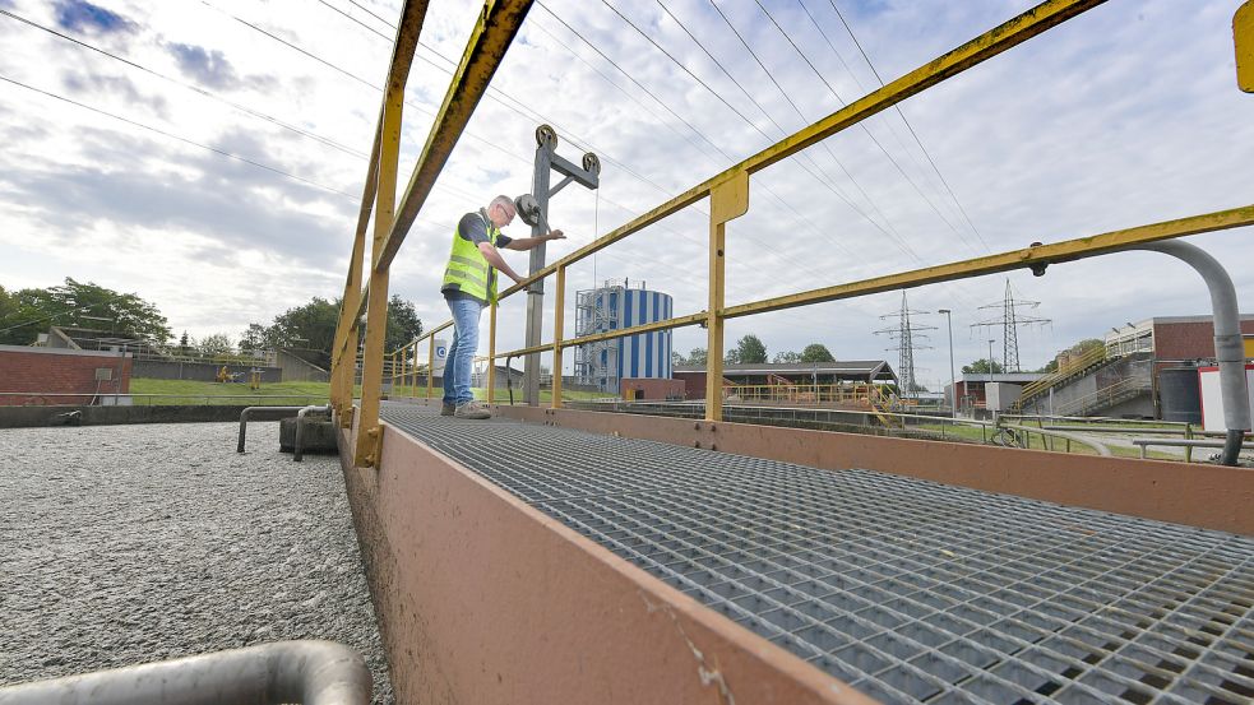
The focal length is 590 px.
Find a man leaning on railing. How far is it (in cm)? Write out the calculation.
Pixel: (476, 293)
Endpoints: (450, 413), (496, 196)
Size in pixels = sqrt((496 - 450)**2 + (413 - 196)**2) = 222 px
Actual size ~ 168.0 cm
Depth = focal length * actual size / size in pixels = 590 * 168.0 / 222 = 446.5 cm
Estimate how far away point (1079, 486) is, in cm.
218.3
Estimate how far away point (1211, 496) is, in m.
2.017
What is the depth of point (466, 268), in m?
4.456
